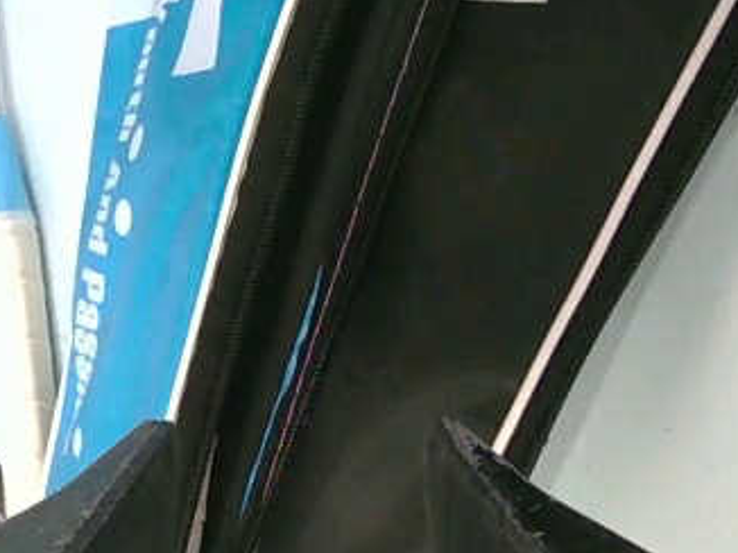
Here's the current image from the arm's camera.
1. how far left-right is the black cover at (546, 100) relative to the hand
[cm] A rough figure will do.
right 6
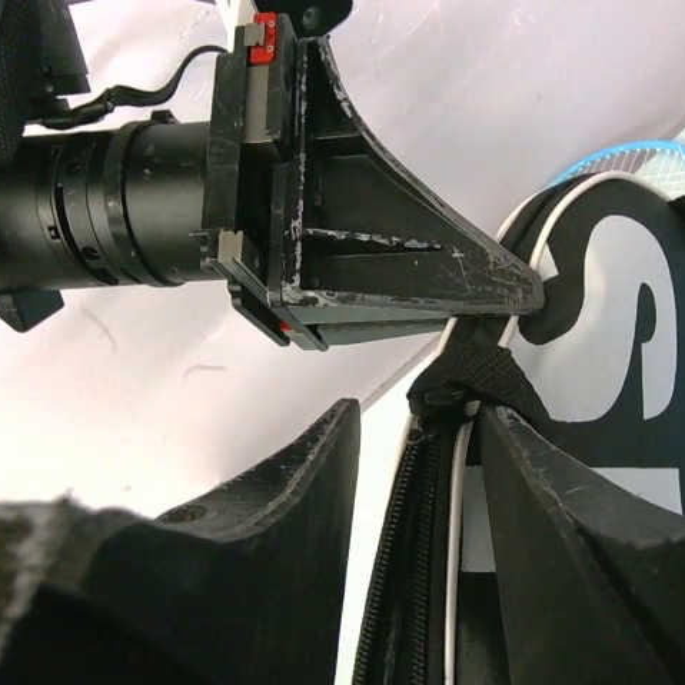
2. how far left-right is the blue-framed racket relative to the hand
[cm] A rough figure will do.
right 20
